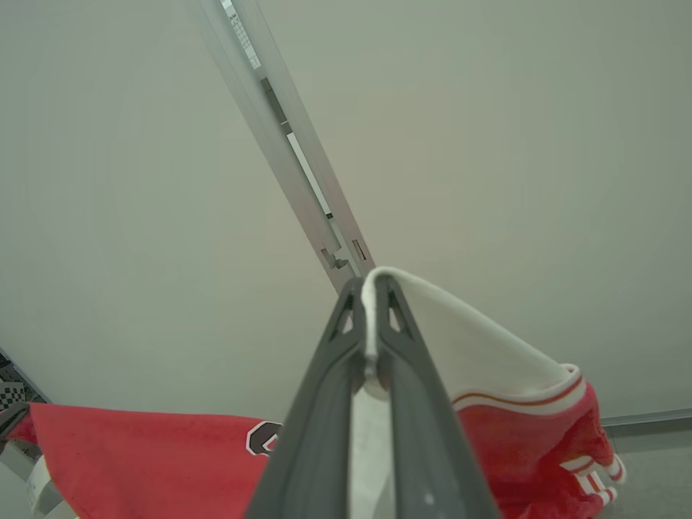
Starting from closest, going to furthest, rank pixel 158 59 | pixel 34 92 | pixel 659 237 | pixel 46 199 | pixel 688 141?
pixel 688 141 → pixel 659 237 → pixel 158 59 → pixel 34 92 → pixel 46 199

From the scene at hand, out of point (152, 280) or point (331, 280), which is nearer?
point (331, 280)

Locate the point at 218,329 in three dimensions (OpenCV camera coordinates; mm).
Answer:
(-234, 128, 660)

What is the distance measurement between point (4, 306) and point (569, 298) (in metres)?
1.123

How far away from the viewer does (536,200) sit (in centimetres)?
42.2

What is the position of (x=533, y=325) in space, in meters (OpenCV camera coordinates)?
(0.264, 0.093, 0.490)

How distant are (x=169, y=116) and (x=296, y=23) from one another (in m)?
0.228

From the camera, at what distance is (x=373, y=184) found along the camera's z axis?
46.9cm

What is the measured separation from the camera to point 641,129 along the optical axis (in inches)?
14.36

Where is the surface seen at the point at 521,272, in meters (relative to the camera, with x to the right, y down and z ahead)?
(0.233, 0.017, 0.463)

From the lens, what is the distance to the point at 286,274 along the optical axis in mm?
570

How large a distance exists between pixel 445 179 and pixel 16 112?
2.266 ft

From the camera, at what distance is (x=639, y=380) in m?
0.480

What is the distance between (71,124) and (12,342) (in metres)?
0.626

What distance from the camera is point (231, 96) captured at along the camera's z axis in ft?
1.563

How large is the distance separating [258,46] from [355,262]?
308mm

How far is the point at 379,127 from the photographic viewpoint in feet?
1.437

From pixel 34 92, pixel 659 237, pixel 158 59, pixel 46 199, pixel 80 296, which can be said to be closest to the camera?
pixel 659 237

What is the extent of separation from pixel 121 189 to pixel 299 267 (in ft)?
1.059

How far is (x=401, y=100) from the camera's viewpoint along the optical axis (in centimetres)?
41.8

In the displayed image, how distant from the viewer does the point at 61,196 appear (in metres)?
0.627

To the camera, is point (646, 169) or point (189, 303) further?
point (189, 303)

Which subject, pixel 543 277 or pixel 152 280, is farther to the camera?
pixel 152 280
